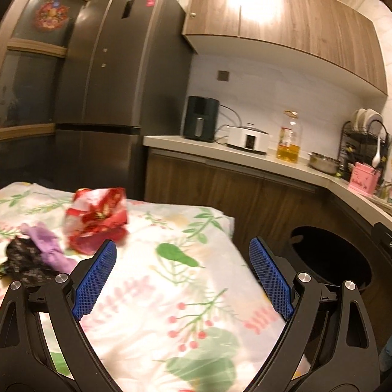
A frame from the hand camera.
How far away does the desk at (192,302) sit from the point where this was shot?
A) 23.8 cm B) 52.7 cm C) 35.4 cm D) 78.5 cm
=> A
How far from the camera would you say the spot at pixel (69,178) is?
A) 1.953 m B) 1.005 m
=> B
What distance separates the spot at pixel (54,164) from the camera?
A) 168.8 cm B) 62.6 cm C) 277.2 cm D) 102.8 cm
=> D
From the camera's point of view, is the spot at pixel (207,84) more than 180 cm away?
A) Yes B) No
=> B
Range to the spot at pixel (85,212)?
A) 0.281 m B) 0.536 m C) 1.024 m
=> A
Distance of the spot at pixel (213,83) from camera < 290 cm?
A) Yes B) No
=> A
